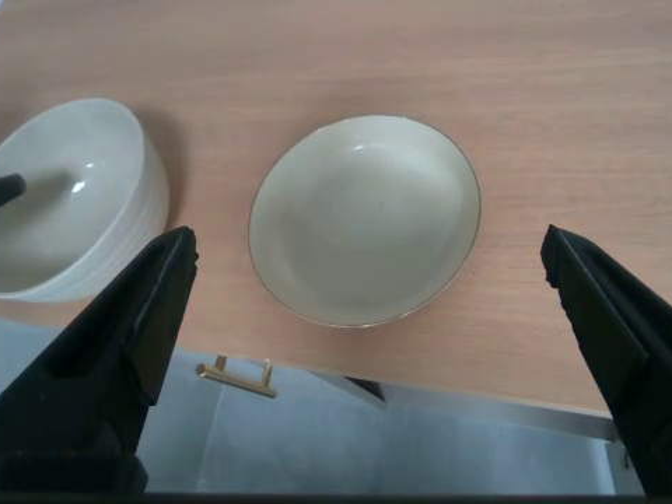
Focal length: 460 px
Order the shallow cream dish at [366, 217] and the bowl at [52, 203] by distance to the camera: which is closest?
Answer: shallow cream dish
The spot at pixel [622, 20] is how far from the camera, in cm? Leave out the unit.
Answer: 30.7
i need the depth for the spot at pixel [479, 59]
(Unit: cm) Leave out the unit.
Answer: 33.3
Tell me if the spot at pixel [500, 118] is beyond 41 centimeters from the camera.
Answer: no
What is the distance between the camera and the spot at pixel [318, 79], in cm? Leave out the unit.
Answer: 37.7
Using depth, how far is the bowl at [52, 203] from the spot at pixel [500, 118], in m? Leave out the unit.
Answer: 0.350
